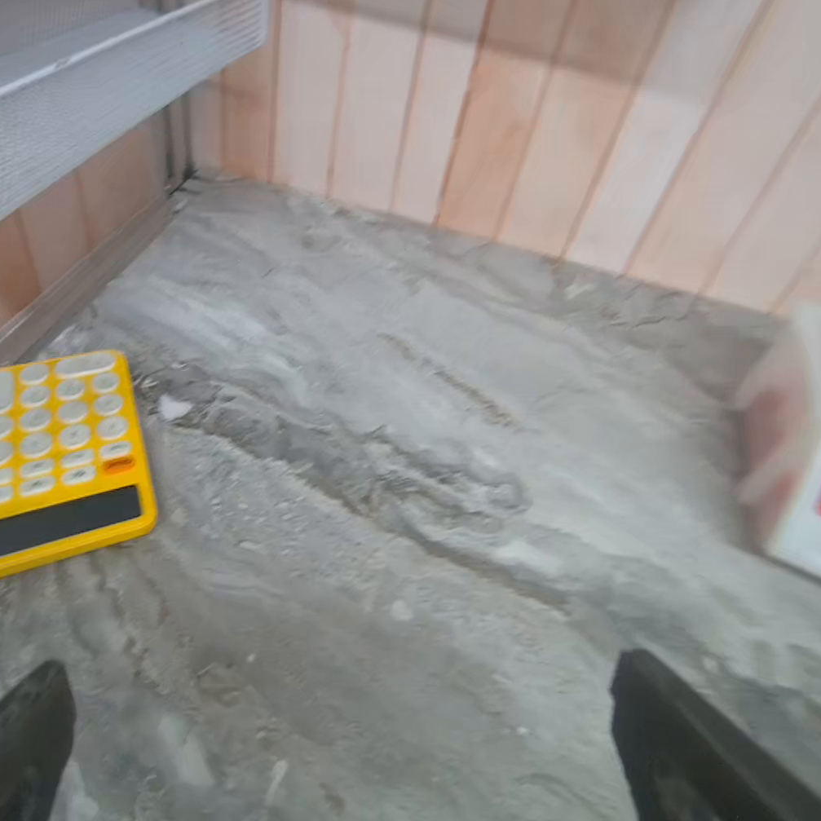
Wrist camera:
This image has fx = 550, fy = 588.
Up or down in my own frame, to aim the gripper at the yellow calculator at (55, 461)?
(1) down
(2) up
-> 1
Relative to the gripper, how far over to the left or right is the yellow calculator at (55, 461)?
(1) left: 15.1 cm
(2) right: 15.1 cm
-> 1
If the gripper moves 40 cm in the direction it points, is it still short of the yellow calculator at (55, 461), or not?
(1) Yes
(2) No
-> 2
